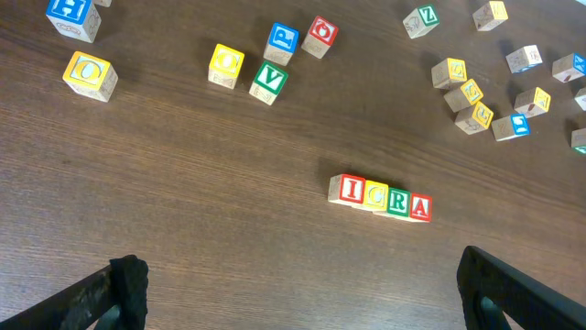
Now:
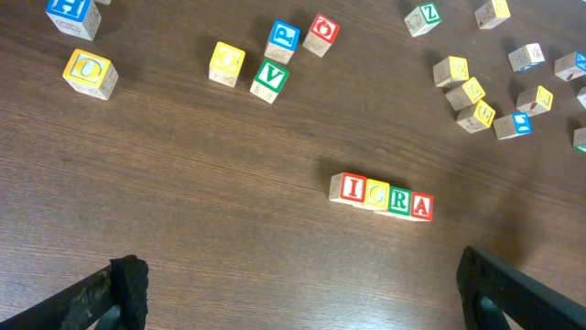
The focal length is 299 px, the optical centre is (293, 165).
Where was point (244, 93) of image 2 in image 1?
[244, 95]
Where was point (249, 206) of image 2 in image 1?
[248, 208]
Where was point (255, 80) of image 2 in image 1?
[255, 82]
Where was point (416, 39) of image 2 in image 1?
[414, 41]
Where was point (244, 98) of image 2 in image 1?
[243, 100]
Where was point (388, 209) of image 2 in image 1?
[387, 210]
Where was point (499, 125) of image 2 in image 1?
[497, 126]
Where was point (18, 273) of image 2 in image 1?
[18, 275]
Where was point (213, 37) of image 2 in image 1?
[213, 39]
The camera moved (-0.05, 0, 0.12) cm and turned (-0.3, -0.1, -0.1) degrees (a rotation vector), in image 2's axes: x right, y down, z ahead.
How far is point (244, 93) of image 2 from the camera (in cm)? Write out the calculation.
In image 1: (244, 95)
Lens distortion: small
Corrected for the turn = (244, 95) rotated by (0.3, 0.1, 0.1) degrees = (245, 93)
Parallax in x = 245 − 244 = 1 px, too small to triangulate
Depth ≈ 33.8 cm
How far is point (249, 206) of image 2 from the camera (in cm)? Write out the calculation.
In image 1: (248, 208)
Lens distortion: small
Corrected for the turn = (248, 208) rotated by (0.3, 0.1, 0.1) degrees = (248, 206)
Parallax in x = 248 − 249 = -1 px, too small to triangulate
Depth ≈ 31.9 cm
